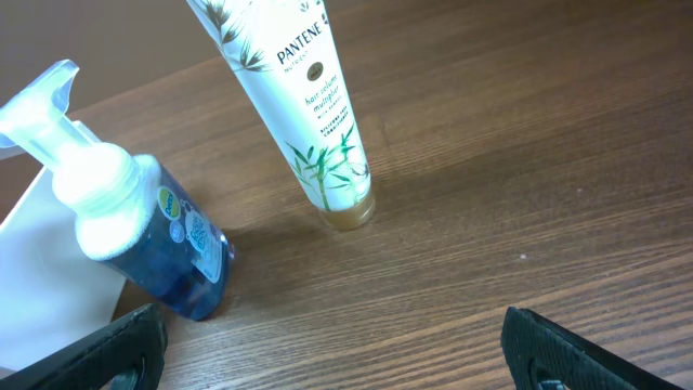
<question>Distance of the white Pantene tube at (x=271, y=34) from the gripper fingertips in mm? No need to be exact.</question>
<answer>Approximately 123 mm.</answer>
